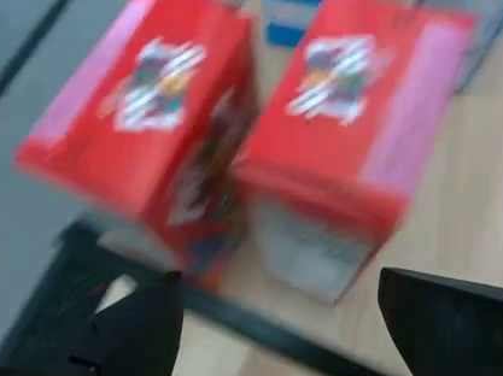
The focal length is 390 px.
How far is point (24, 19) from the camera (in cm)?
172.1
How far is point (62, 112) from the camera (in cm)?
10.8
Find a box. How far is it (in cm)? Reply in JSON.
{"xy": [331, 158], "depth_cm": 9.8}
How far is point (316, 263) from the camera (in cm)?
14.7
